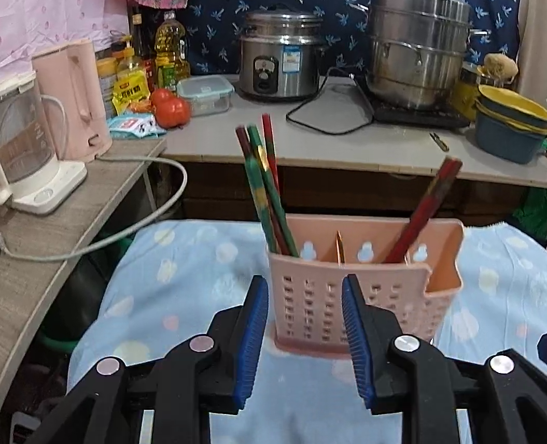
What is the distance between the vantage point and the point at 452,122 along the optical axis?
0.724 m

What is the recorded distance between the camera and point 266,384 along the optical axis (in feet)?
1.007

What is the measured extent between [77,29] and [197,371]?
106.7 cm

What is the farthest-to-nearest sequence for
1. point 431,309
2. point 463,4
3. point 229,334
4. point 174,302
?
point 463,4 → point 174,302 → point 431,309 → point 229,334

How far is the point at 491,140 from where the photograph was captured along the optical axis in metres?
0.634

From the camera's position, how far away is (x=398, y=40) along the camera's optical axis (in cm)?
63.1

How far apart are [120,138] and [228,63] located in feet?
2.103

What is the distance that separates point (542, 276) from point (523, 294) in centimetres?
4.9

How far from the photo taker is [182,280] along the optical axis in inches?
16.04

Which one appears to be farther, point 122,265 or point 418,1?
point 418,1

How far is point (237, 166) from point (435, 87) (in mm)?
548

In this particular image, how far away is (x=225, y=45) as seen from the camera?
105.0cm

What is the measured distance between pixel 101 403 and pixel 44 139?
0.550m

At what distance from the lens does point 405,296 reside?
0.260 m

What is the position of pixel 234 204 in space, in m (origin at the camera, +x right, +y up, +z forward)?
(-0.105, 0.045, 0.853)

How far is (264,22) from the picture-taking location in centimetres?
72.4

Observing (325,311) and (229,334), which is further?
(325,311)

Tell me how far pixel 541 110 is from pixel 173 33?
108.0 cm

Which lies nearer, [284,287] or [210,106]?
[284,287]

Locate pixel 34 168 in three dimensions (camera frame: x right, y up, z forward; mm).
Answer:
(-415, 82, 432)

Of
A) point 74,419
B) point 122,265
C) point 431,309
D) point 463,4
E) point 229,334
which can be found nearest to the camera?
point 74,419

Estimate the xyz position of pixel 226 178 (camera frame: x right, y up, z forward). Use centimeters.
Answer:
(-11.9, 10.9, 79.9)

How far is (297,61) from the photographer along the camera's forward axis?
779 millimetres
